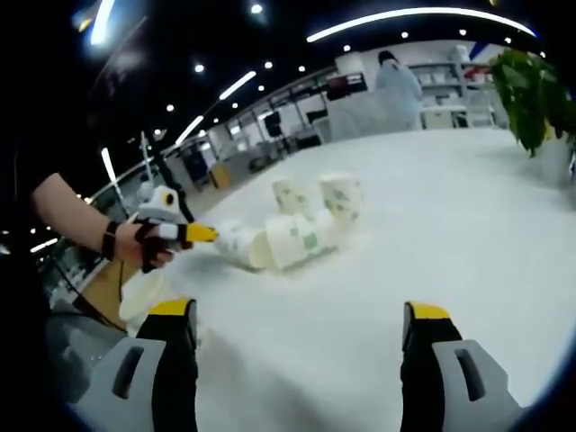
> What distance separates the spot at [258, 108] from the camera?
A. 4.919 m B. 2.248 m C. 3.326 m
A. 4.919 m
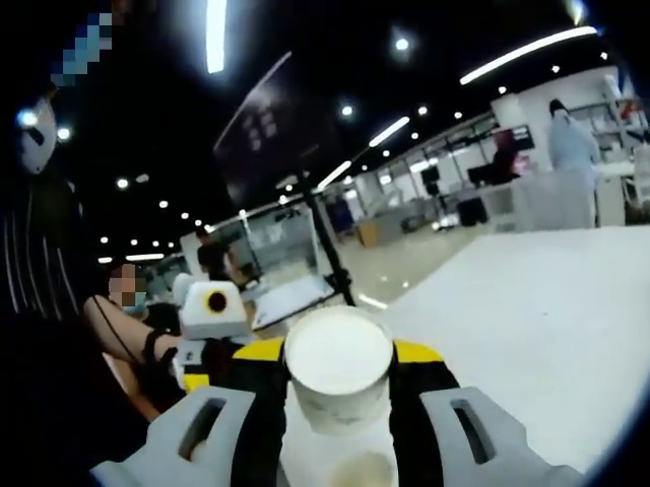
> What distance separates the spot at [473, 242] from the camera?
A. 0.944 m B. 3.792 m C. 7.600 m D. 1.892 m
A. 0.944 m
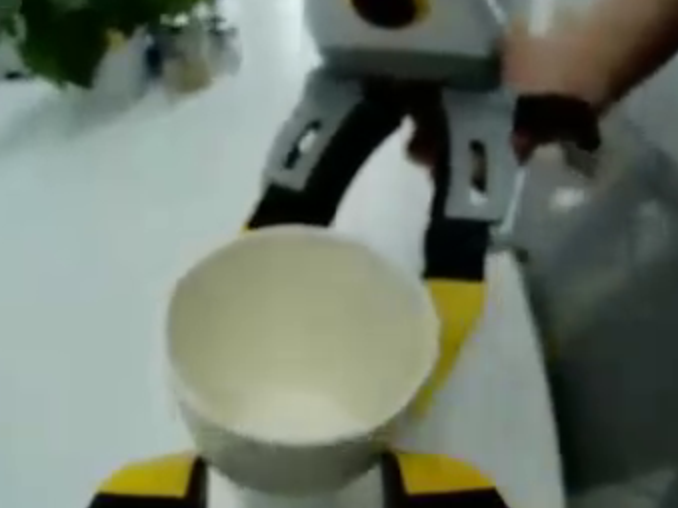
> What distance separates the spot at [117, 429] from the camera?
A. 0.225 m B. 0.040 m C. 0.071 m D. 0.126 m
A. 0.225 m
